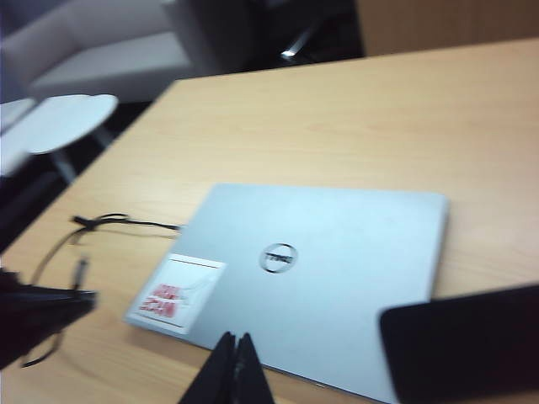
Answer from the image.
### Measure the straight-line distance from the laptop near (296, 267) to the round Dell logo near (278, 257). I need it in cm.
2.9 centimeters.

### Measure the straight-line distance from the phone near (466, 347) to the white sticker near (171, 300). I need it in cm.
30.4 centimeters.

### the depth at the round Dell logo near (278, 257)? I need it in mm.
435 millimeters.

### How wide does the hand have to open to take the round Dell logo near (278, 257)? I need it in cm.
4.4 centimeters.

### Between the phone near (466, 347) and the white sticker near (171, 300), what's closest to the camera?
The phone.

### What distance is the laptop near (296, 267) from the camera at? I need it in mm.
416 millimeters.

